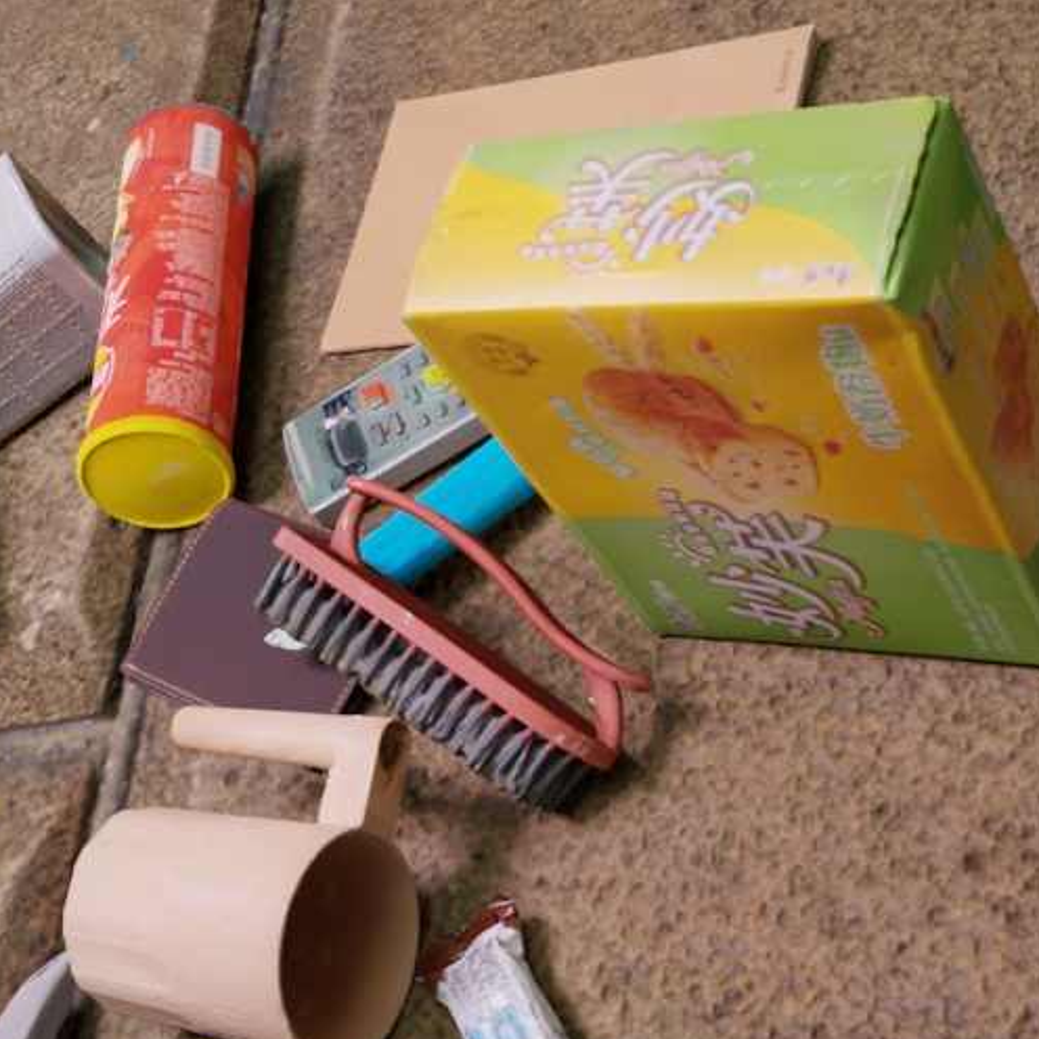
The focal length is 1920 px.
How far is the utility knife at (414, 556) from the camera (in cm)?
77.7
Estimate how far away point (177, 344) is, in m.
0.880
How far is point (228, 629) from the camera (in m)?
0.803
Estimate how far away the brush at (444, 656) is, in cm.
70.9
